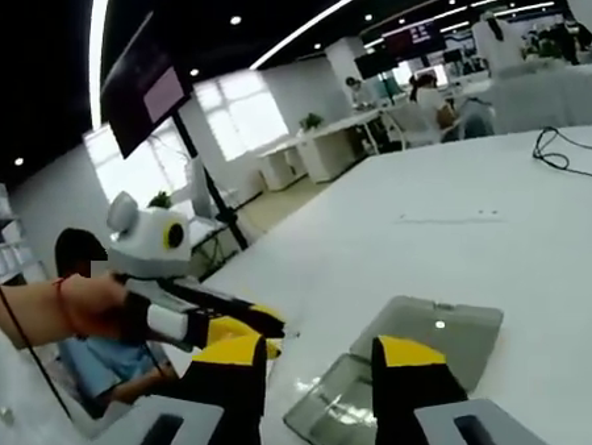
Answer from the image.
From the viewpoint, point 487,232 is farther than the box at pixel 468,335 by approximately 168 millimetres.
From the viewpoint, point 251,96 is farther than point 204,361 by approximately 5402 millimetres.
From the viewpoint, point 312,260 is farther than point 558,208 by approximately 311 millimetres.
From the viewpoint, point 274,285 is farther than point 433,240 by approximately 137 millimetres.
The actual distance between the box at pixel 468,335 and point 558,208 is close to 349 millimetres.
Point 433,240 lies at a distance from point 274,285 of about 367 millimetres.
